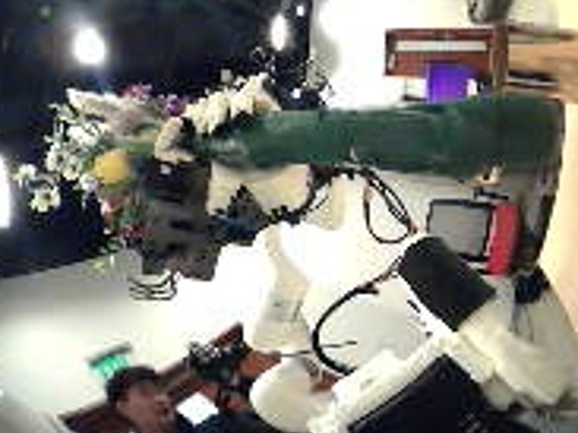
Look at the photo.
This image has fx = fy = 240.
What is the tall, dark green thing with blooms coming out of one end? It looks like a tall green vase holding a bunch of flowers.
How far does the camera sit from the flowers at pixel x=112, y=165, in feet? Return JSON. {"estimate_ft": 0.7}
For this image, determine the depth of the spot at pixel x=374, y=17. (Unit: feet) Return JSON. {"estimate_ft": 9.9}
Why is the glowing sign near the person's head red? The glowing sign near the person's head is actually green, not red.
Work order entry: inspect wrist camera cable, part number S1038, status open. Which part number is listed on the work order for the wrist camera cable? S1038
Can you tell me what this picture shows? It is a sideways view of a room with a green vase of flowers, white robotic-looking equipment with black cables, a person near a green sign, and dark areas with bright lights.
